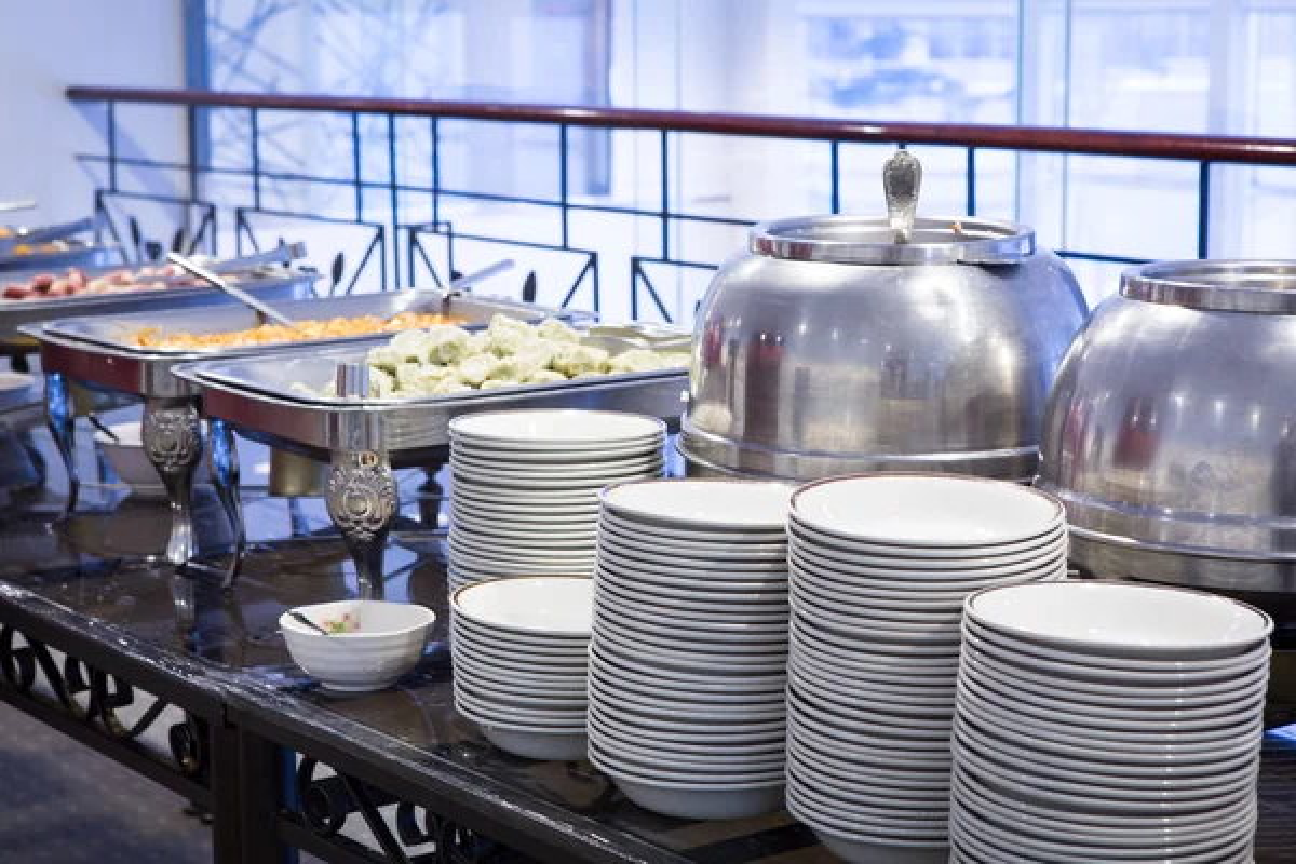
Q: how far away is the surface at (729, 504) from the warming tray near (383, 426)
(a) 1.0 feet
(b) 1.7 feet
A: b
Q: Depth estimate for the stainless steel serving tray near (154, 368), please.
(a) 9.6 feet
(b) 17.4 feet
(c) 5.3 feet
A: a
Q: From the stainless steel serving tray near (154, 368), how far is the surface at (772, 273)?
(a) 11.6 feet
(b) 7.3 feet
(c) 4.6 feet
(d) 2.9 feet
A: d
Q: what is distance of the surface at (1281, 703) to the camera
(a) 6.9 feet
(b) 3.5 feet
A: a
